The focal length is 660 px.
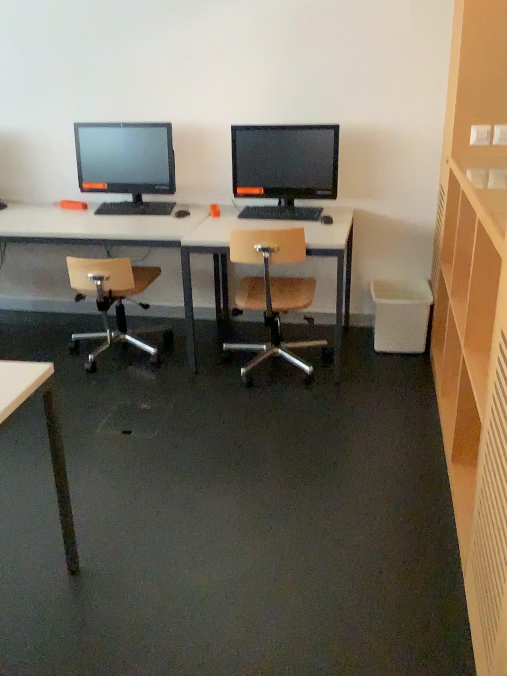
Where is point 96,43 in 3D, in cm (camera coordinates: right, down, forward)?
(-89, -168, 371)

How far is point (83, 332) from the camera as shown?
161 inches

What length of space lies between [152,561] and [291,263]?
160cm

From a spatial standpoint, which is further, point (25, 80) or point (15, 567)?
point (25, 80)

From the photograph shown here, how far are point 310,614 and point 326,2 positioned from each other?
294 cm

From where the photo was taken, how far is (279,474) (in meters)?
2.64

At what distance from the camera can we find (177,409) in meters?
3.17

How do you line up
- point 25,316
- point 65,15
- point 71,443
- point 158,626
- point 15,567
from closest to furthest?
point 158,626
point 15,567
point 71,443
point 65,15
point 25,316

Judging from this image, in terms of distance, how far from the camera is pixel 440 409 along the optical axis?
9.65ft

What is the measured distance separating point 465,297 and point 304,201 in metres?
1.27

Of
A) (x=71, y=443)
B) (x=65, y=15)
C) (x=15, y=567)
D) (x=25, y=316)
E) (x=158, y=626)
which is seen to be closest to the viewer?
(x=158, y=626)

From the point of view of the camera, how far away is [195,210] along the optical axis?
3.84 metres

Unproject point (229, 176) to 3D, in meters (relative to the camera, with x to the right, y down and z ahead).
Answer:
(-0.14, -0.93, 3.79)

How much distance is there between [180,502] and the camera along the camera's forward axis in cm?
249

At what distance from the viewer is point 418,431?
2.94 meters

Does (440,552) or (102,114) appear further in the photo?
(102,114)

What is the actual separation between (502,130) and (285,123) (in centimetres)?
119

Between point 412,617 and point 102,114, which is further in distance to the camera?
point 102,114

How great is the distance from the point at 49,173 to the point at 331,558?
295 centimetres

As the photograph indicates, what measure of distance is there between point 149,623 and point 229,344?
197 cm

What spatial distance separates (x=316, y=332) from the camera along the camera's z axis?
384 cm

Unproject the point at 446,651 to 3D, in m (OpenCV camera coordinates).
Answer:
(0.53, 0.86, 1.85)

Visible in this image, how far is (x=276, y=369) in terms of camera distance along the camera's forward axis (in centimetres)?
345
